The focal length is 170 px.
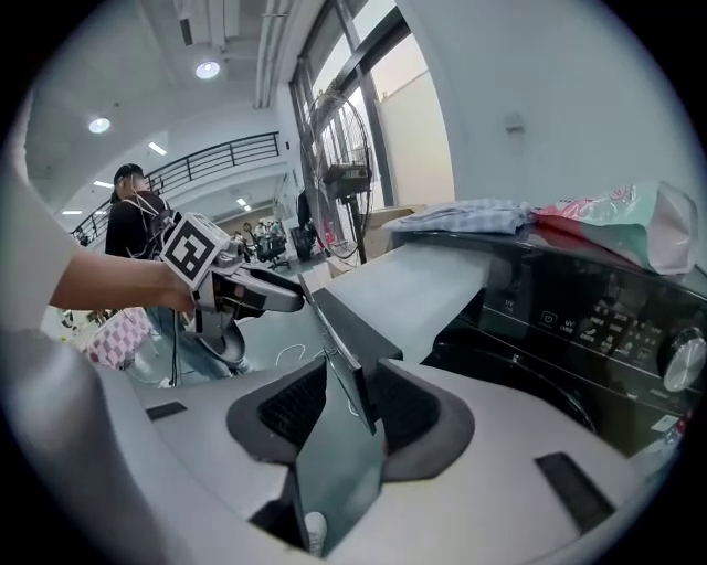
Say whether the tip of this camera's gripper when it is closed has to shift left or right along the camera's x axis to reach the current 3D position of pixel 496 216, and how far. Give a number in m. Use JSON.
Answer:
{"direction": "right", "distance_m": 0.190}

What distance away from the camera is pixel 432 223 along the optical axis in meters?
0.247

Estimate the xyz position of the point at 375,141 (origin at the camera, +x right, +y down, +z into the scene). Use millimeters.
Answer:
(237, -1525, 1535)

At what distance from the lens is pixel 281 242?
343.7cm

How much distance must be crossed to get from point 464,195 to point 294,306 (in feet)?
3.360

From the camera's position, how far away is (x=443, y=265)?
21.1 cm

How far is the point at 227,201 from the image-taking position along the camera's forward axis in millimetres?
3773

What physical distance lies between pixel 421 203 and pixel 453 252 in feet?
4.879

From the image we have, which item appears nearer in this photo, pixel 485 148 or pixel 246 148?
pixel 485 148

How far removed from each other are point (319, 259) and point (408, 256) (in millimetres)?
3045

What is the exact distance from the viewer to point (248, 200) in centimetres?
406.9

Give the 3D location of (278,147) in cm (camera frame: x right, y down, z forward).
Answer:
(-205.1, -363.9, 366.1)

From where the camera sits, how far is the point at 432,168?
1.196 metres

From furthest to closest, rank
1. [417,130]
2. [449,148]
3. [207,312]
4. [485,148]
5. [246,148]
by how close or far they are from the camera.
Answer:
[246,148]
[417,130]
[449,148]
[485,148]
[207,312]

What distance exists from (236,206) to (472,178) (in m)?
5.419

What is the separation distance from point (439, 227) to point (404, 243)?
0.095 metres

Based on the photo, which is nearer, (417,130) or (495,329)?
(495,329)

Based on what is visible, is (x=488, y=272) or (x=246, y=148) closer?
(x=488, y=272)

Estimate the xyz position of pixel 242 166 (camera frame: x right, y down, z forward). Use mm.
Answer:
(-2887, -2953, 3375)

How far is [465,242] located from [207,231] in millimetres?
334

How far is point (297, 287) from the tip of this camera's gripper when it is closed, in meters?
0.157

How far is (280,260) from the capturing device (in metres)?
3.539

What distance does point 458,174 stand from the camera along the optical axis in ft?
2.452

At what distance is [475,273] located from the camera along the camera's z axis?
18.7cm

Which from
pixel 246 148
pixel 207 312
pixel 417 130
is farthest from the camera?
pixel 246 148

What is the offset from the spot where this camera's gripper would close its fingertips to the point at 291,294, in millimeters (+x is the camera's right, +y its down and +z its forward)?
(-76, -33, 108)
